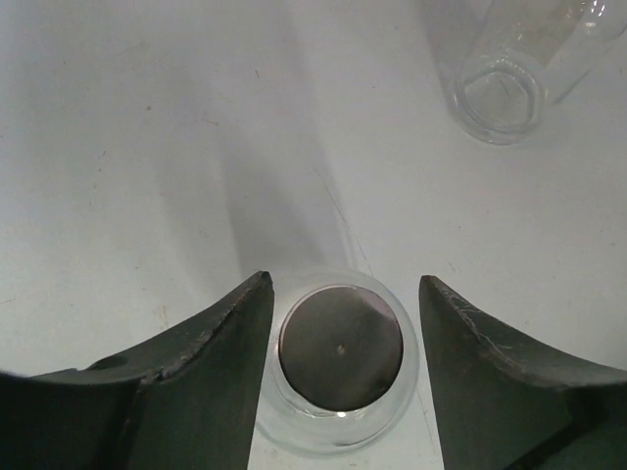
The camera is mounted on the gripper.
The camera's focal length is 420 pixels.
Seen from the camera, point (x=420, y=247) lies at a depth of 36 centimetres.
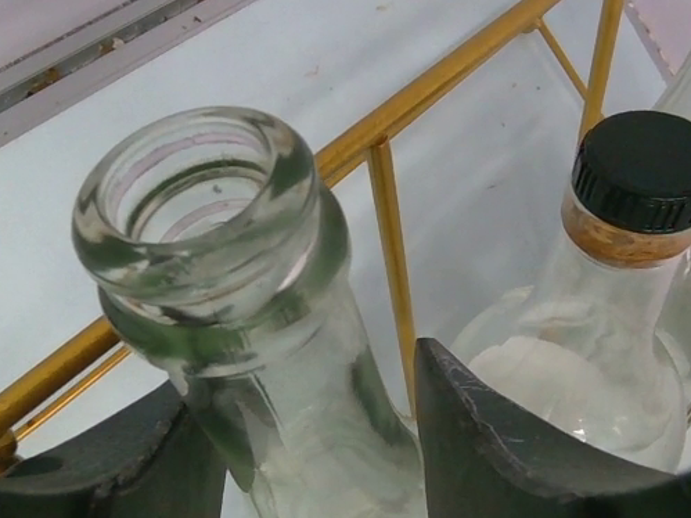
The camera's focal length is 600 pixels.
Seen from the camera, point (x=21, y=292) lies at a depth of 27 centimetres.
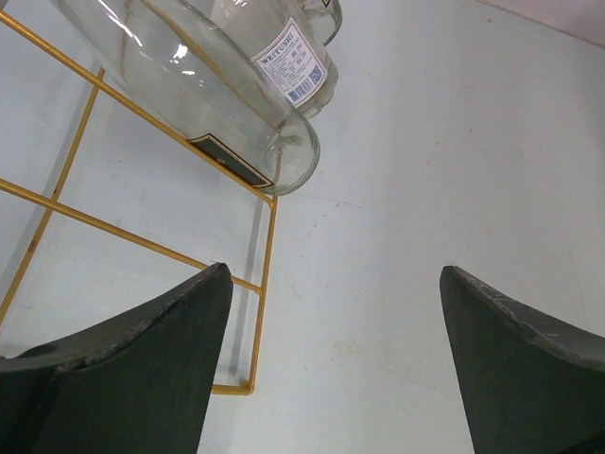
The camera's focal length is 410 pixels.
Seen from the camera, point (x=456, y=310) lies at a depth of 13 centimetres.
